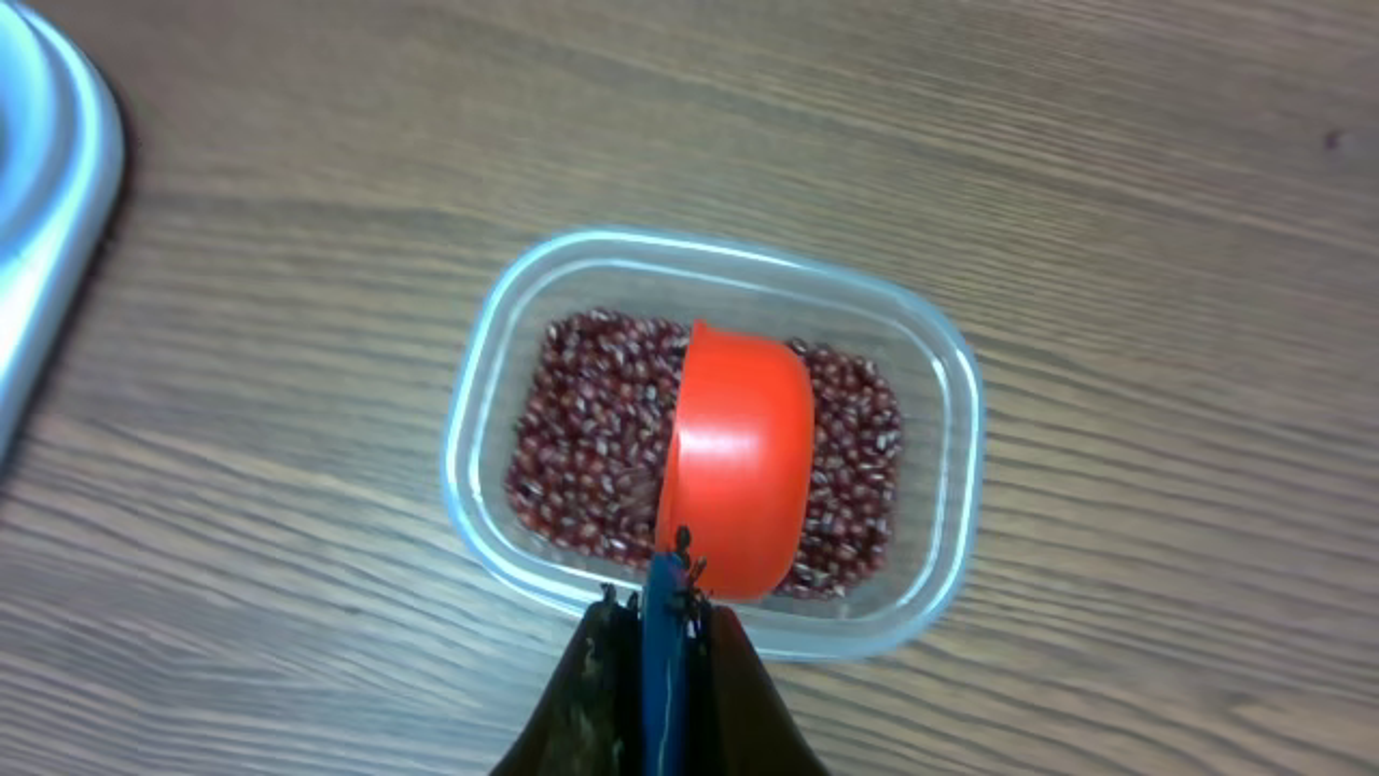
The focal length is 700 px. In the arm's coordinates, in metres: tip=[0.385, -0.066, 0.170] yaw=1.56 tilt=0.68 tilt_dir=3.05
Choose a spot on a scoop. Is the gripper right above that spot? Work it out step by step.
Scoop: at (735, 492)
Where the gripper would land: (682, 641)
Offset right in the image ≈ 0.012 m
Offset up in the image ≈ 0.024 m
Image right, in the arm's axes = (cos(yaw), sin(yaw)) = (cos(1.56), sin(1.56)) = (0.011, 1.000)
Image up, in the arm's axes = (-sin(yaw), cos(yaw)) = (-1.000, 0.011)
Move = offset right × image right + offset up × image up = 0.012 × (0.011, 1.000) + 0.024 × (-1.000, 0.011) = (-0.024, 0.012) m
Target = tip + move = (0.385, -0.066) + (-0.024, 0.012) = (0.361, -0.054) m
Length of the move = √((-0.024)² + 0.012²) = 0.027 m
Lined up (within 0.02 m)? 0.027 ≥ 0.02, so no
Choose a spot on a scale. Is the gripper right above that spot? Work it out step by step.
Scale: at (59, 117)
Where the gripper would land: (682, 641)
Offset right in the image ≈ -0.233 m
Offset up in the image ≈ 0.174 m
Image right, in the arm's axes = (cos(yaw), sin(yaw)) = (cos(1.56), sin(1.56)) = (0.011, 1.000)
Image up, in the arm's axes = (-sin(yaw), cos(yaw)) = (-1.000, 0.011)
Move = offset right × image right + offset up × image up = -0.233 × (0.011, 1.000) + 0.174 × (-1.000, 0.011) = (-0.177, -0.231) m
Target = tip + move = (0.385, -0.066) + (-0.177, -0.231) = (0.208, -0.297) m
Length of the move = √((-0.177)² + (-0.231)²) = 0.291 m
Lined up (within 0.02 m)? 0.291 ≥ 0.02, so no
